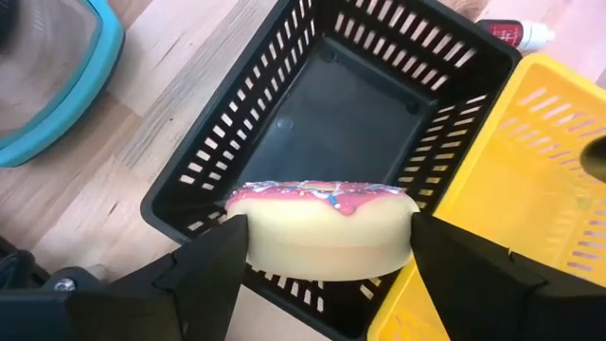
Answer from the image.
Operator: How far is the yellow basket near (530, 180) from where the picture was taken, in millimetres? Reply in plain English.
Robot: Estimated at 197mm.
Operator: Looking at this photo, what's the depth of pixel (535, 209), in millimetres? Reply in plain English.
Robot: 196mm or so.
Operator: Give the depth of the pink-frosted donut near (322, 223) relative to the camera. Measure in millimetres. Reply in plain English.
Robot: Around 91mm.
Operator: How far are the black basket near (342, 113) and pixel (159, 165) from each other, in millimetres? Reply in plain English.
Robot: Close to 119mm.
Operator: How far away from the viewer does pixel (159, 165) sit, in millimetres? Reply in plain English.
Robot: 188mm, roughly.
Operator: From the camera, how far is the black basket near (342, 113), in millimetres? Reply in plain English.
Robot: Around 196mm.
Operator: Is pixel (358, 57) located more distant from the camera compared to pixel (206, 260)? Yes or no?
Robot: yes
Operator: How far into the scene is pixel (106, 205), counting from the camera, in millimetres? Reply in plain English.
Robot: Looks like 184mm.
